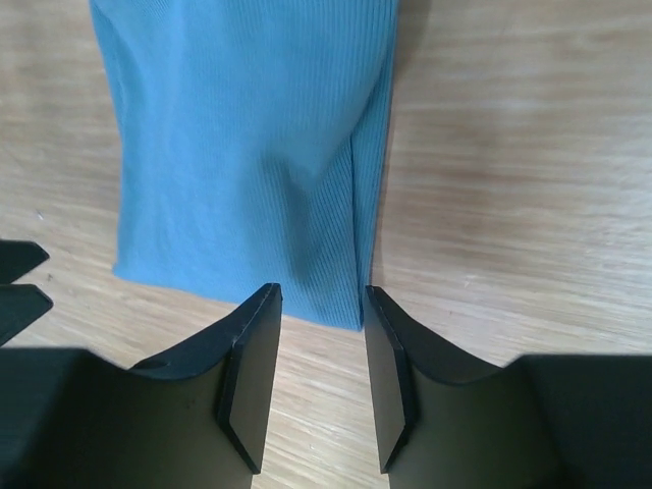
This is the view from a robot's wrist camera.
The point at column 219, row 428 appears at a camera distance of 6.9 centimeters.
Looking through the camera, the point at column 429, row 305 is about 17.7 centimeters away.
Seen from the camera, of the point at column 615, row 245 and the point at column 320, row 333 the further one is the point at column 320, row 333.
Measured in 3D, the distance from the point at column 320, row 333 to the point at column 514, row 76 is 14.7 centimeters.
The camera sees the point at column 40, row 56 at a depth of 24.1 centimeters.
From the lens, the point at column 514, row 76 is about 13.4 centimeters away.
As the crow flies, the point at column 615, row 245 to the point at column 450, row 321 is 6.9 centimeters.
